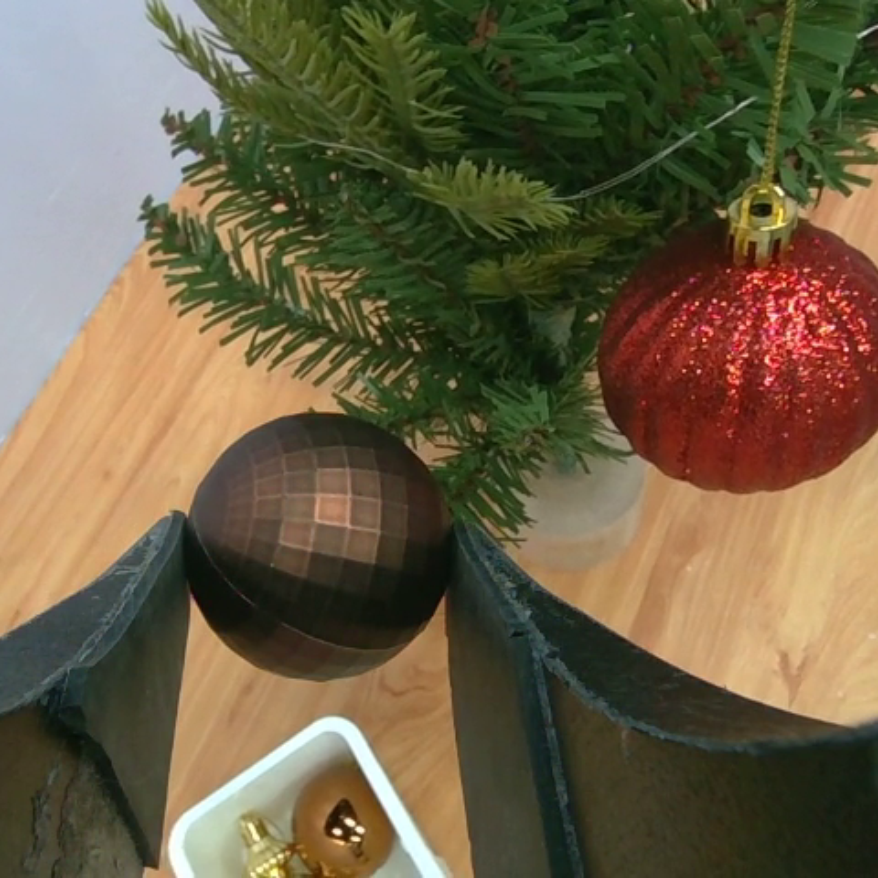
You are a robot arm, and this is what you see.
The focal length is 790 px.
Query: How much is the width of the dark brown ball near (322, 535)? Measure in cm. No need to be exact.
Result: ~5cm
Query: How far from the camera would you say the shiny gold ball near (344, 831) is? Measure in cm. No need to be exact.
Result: ~34cm
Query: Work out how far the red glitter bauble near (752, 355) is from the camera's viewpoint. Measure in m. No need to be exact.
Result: ~0.14m
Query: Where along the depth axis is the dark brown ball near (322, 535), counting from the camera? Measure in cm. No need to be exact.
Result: ~13cm
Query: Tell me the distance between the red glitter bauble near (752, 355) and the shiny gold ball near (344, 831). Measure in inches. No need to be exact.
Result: ~11in
